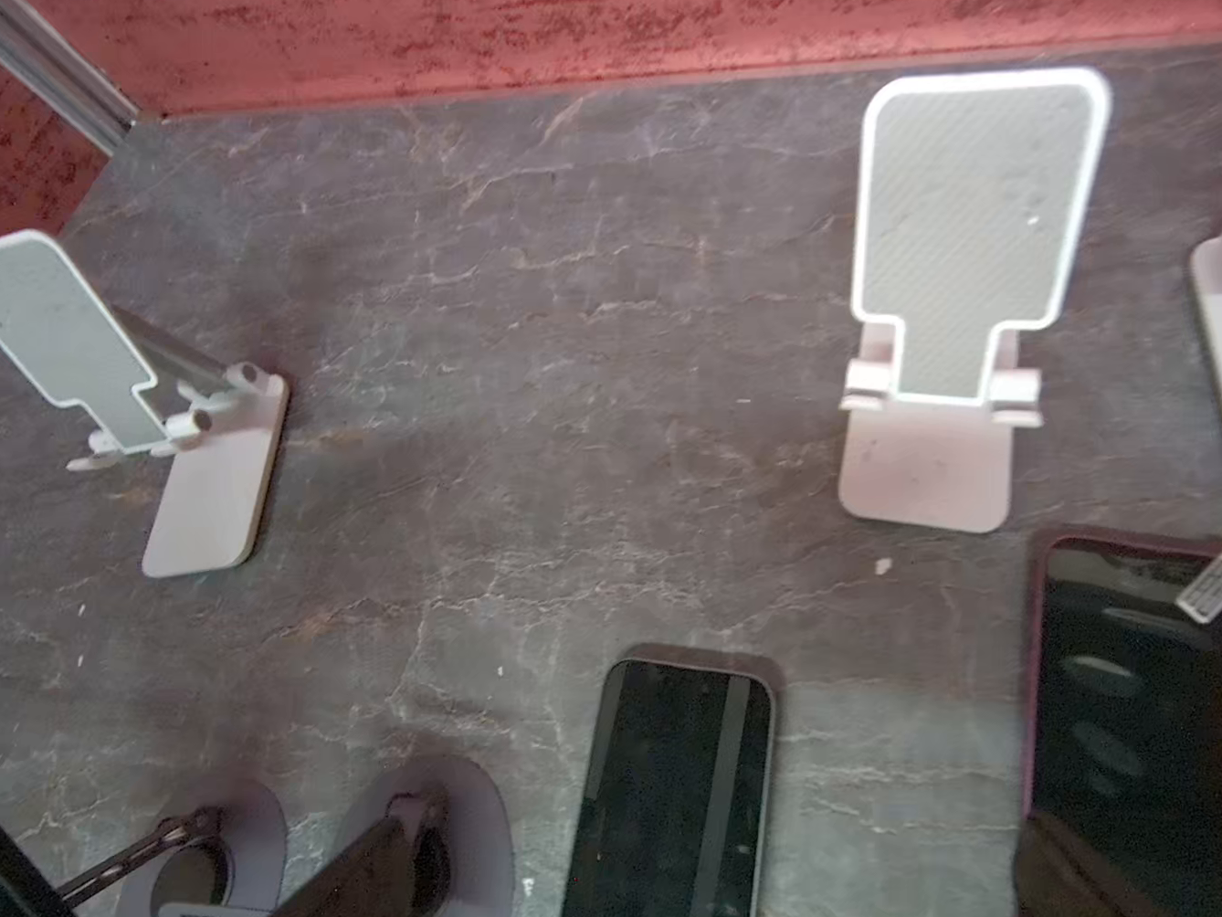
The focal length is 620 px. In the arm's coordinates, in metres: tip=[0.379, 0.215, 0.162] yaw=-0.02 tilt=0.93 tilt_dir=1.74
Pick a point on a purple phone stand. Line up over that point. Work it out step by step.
Purple phone stand: at (258, 832)
Going straight down, the gripper lands at: (806, 841)
Gap right in the image ≈ -0.237 m
Gap up in the image ≈ 0.001 m
Image right, in the arm's axes = (cos(yaw), sin(yaw)) = (cos(-0.02), sin(-0.02)) = (1.000, -0.020)
Image up, in the arm's axes = (-sin(yaw), cos(yaw)) = (0.020, 1.000)
Move = gap right * image right + gap up * image up = -0.237 * (1.000, -0.020) + 0.001 * (0.020, 1.000) = (-0.237, 0.006) m
Goal = tip + move = (0.379, 0.215) + (-0.237, 0.006) = (0.142, 0.221) m
Length of the move = sqrt((-0.237)^2 + 0.006^2) = 0.237 m
Already lined up (within 0.02 m)? 0.237 >= 0.02, so no
